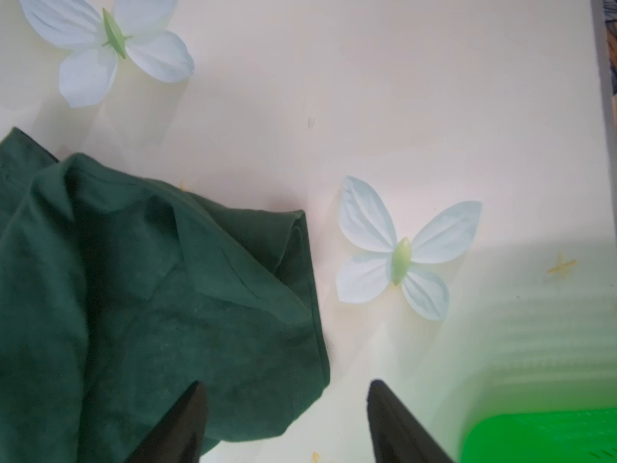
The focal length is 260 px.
1. What's the as-the-crow-flies distance from the surface at (69, 290) to the surface at (273, 213)? Answer in a sentence.
I get 116 mm.
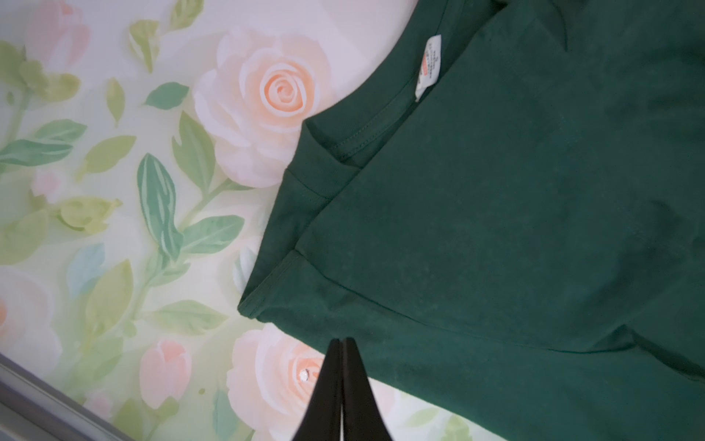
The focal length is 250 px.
2. What's the as-the-crow-flies distance from the surface at (187, 58) to the surface at (423, 282)? Answer in a sentence.
I get 201 mm.
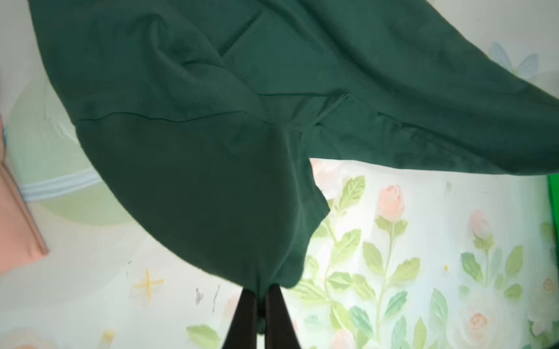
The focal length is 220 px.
3. What's the as-the-crow-flies distance from the surface at (221, 146) to the surface at (506, 151)? Answer in a sentence.
I get 419 mm.
